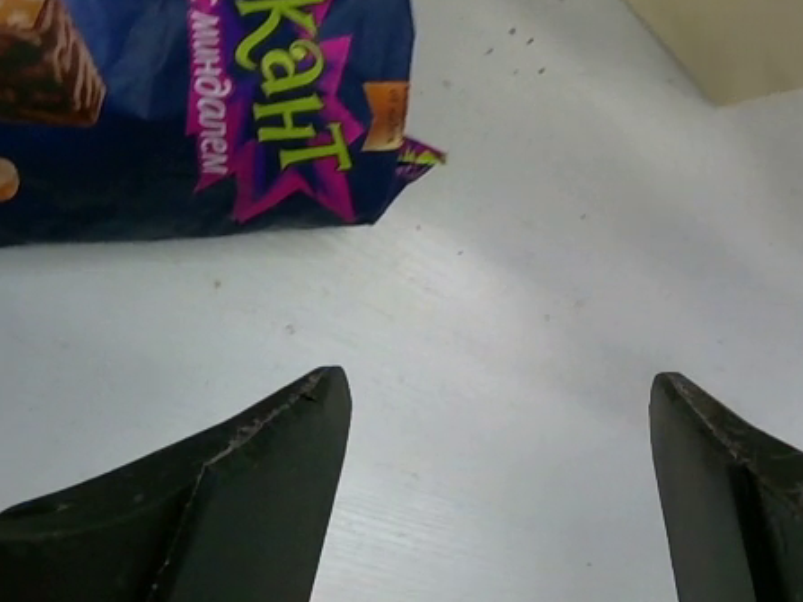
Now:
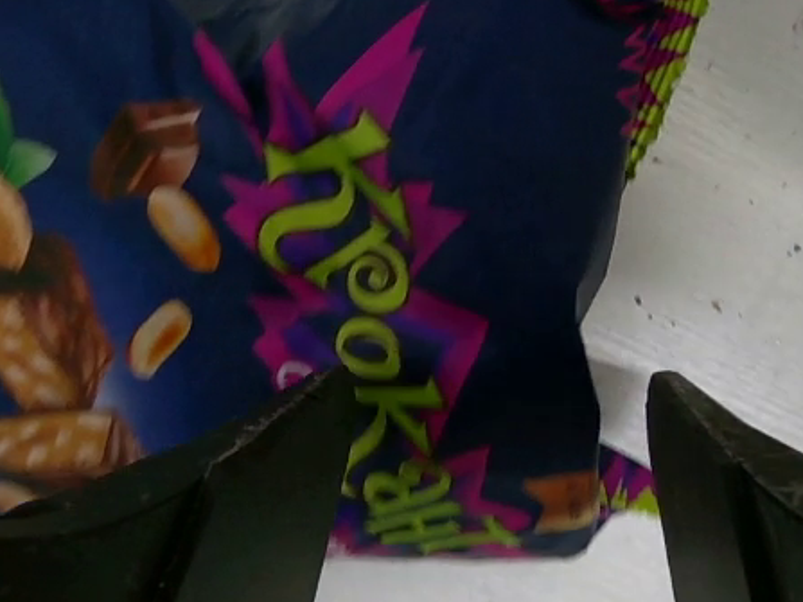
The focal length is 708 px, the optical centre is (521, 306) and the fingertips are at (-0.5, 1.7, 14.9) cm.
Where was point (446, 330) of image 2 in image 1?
out of view
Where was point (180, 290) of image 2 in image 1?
out of view
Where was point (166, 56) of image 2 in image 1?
out of view
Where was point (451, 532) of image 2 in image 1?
[307, 139]
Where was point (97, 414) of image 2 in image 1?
out of view
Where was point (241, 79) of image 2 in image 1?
out of view
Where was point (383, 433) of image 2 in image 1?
[277, 25]
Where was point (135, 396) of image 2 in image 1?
out of view
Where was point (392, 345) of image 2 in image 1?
out of view
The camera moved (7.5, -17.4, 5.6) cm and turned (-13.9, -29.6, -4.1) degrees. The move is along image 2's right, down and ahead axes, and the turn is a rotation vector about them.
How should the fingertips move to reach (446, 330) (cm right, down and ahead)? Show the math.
Match in image 1: out of view, so can't triangulate
Depth by eye ≈ 14.2 cm
Right of the camera = (x - centre x) * depth / focal length = (446 - 521) * 14.2 / 708 = -1.5 cm
Down from the camera = (y - centre y) * depth / focal length = (330 - 306) * 14.2 / 708 = 0.5 cm
Offset = (right, down, depth) - fingertips = (-1.5, 0.5, 14.2) - (-0.5, 1.7, 14.9) = (-1.0, -1.2, -0.7) cm
Between the fingers? maybe
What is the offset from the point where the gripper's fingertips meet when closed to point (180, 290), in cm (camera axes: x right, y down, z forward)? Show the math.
Match in image 1: out of view, so can't triangulate
Depth by eye ≈ 15.3 cm
Right of the camera = (x - centre x) * depth / focal length = (180 - 521) * 15.3 / 708 = -7.4 cm
Down from the camera = (y - centre y) * depth / focal length = (290 - 306) * 15.3 / 708 = -0.3 cm
Offset = (right, down, depth) - fingertips = (-7.4, -0.3, 15.3) - (-0.5, 1.7, 14.9) = (-6.9, -2.0, 0.4) cm
Between the fingers? no
